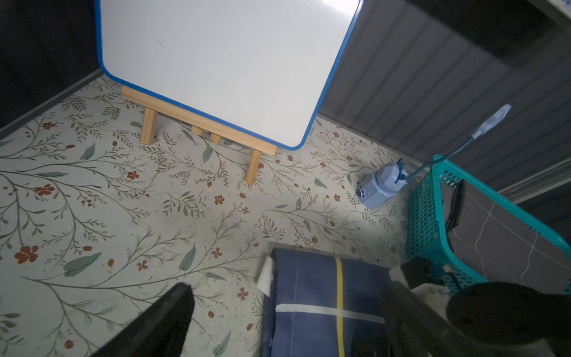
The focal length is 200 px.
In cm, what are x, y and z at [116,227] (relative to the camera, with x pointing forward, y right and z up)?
(26.0, -21.9, -6.1)

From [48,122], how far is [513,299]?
0.555m

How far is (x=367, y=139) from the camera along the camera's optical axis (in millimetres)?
581

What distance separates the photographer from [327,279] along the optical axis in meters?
0.289

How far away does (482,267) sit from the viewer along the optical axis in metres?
0.352

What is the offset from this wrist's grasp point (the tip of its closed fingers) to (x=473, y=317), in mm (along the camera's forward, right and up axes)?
(34, 122, -35)

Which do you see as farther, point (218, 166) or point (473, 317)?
point (218, 166)

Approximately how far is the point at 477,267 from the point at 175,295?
18.76 inches

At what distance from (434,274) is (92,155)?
1.604 feet

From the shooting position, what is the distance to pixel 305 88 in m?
0.281

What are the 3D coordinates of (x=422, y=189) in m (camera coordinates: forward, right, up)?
(0.448, 0.309, -0.026)

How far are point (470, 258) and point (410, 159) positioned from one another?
0.338 m

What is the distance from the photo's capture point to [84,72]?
0.426 meters

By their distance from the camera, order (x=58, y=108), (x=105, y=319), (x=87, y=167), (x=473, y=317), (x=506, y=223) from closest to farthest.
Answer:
1. (x=473, y=317)
2. (x=105, y=319)
3. (x=87, y=167)
4. (x=58, y=108)
5. (x=506, y=223)

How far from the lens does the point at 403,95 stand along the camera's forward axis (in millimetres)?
525

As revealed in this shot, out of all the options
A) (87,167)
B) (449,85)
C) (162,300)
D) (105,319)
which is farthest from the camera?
(449,85)

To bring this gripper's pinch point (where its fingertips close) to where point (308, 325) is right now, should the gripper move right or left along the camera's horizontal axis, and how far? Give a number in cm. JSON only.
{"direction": "right", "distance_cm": 3.1}

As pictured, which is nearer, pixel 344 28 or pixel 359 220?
pixel 344 28

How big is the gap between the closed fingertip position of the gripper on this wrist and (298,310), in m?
0.202

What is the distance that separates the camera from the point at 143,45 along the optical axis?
0.858ft

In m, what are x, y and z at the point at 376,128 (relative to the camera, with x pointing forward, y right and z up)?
(0.607, 0.278, 0.138)

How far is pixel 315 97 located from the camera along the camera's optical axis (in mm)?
286

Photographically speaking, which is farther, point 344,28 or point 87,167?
point 87,167

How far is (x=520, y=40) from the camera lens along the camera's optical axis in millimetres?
407

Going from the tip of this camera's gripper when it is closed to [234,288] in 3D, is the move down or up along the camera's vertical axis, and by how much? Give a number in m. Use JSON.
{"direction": "down", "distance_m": 0.090}

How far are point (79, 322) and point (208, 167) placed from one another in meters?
0.228

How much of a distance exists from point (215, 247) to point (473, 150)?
0.754m
